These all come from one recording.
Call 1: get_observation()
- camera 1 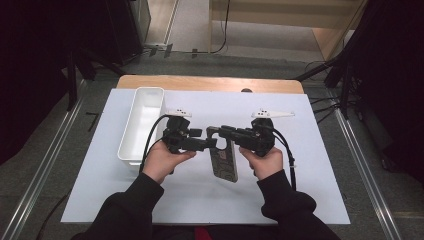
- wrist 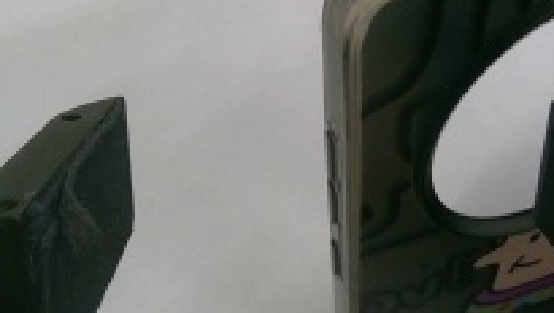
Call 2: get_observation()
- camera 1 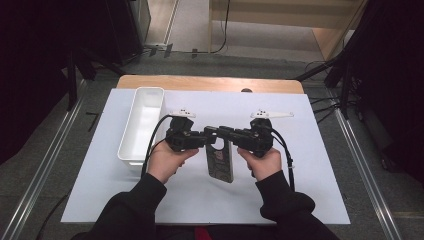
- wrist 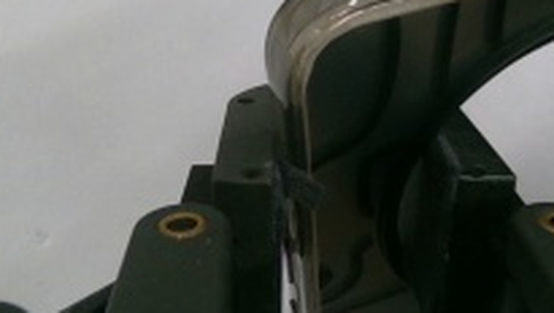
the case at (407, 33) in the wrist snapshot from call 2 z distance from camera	3 inches
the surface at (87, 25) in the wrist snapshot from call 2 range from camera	10 inches
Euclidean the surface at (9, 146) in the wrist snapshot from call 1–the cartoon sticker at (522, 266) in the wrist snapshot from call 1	7 inches
